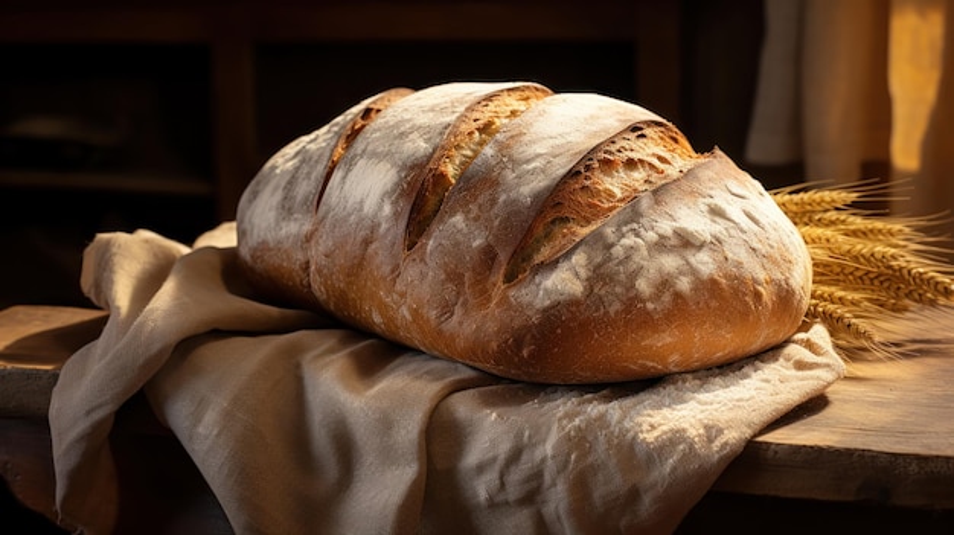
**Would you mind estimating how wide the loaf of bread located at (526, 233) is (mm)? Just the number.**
132

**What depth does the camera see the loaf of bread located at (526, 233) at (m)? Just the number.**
0.896

